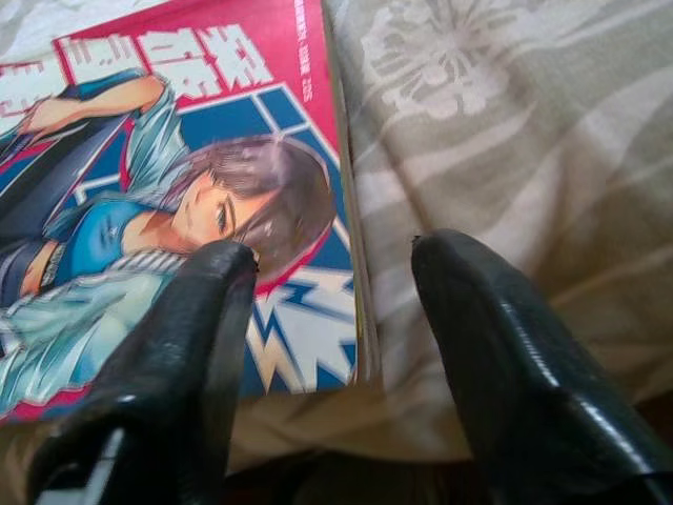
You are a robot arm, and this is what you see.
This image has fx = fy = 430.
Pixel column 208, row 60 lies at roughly 15 centimeters from the camera.
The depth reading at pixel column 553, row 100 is 12 centimeters.
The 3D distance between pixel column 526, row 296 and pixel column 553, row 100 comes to 8 centimeters.
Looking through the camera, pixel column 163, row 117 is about 15 centimeters away.
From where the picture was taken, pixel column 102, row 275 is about 13 centimeters away.
